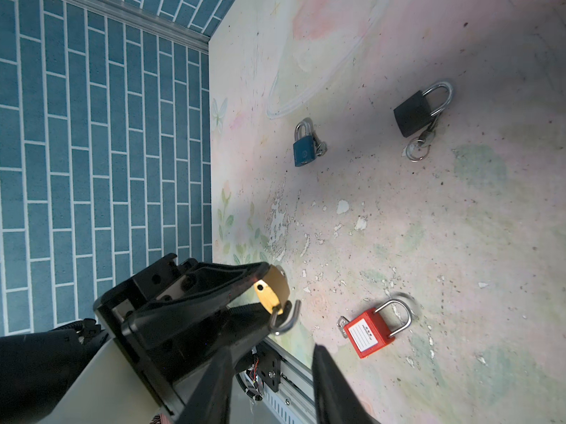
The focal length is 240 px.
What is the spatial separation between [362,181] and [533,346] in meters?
0.20

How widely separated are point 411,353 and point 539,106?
0.770 feet

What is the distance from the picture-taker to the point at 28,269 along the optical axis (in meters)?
0.51

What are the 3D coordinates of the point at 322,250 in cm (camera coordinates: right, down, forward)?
(5.8, 5.5, 36.4)

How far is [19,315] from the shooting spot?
1.627 feet

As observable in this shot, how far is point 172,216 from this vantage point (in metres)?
0.70

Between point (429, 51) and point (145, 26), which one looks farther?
point (145, 26)

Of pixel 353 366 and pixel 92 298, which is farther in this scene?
pixel 92 298

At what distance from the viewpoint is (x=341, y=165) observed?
0.34 metres

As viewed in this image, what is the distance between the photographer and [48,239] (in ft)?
1.73

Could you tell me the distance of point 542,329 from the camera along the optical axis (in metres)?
0.19

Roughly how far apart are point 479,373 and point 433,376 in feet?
0.14

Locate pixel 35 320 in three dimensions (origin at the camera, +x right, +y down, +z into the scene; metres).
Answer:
(-0.580, 0.237, 0.512)

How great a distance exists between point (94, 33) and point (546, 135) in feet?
2.83

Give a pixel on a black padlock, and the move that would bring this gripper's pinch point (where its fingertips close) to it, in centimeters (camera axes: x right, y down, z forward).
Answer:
(415, 114), offset (13.7, -14.5, 15.9)

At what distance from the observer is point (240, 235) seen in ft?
1.86

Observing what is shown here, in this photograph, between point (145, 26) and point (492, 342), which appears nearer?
point (492, 342)

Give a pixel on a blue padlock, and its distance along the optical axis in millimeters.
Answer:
(304, 147), 373 millimeters

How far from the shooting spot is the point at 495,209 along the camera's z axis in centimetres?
21.2
